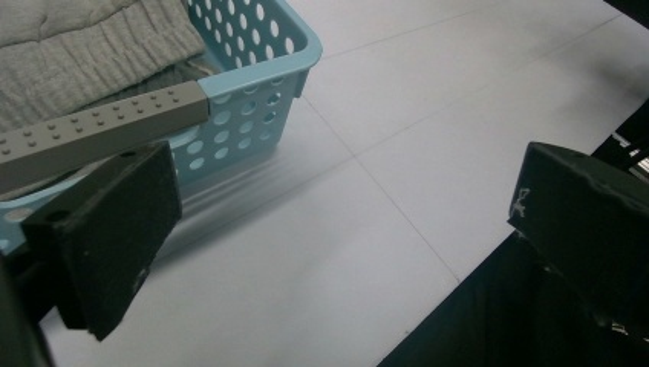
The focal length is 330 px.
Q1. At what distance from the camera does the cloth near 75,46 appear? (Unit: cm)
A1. 16.9 centimetres

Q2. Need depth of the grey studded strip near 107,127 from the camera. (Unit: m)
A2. 0.109 metres

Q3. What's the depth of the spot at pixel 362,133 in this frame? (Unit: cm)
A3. 24.7 centimetres

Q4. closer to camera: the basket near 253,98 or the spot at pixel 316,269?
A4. the basket near 253,98

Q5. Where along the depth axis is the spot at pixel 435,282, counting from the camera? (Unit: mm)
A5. 199 millimetres

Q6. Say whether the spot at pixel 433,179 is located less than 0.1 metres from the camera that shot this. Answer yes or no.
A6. no

